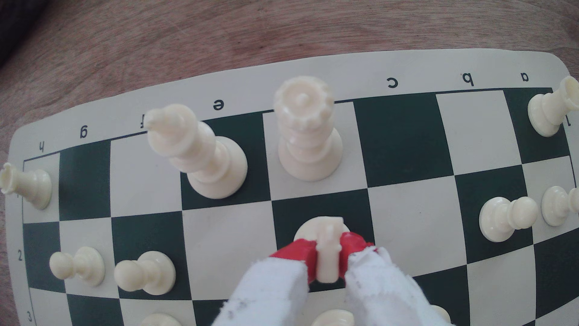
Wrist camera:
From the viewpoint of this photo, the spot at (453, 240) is 13.6 centimetres away.
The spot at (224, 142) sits 14.2 centimetres from the camera.
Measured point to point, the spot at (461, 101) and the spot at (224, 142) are 10.3 centimetres apart.
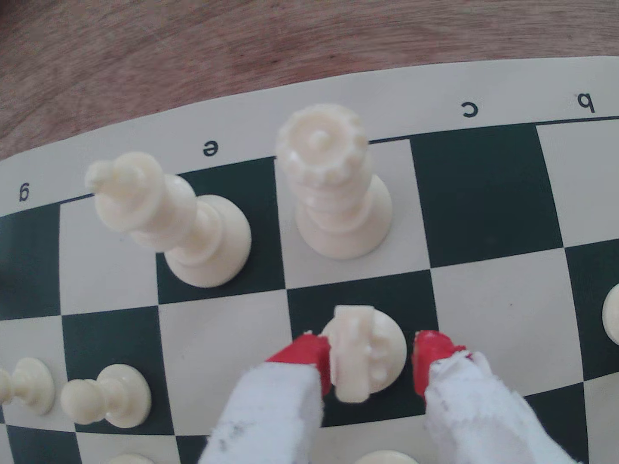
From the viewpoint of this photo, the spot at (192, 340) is 13.9 centimetres away.
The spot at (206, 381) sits 13.6 centimetres from the camera.
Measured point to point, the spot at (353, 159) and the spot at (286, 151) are 1.2 centimetres apart.
